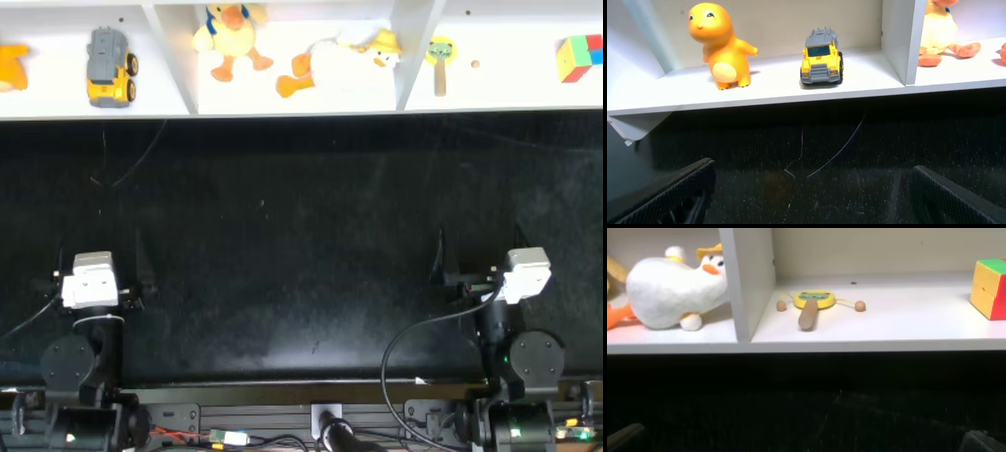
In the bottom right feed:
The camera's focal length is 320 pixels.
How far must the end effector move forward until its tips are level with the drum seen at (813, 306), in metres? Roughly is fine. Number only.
0.26
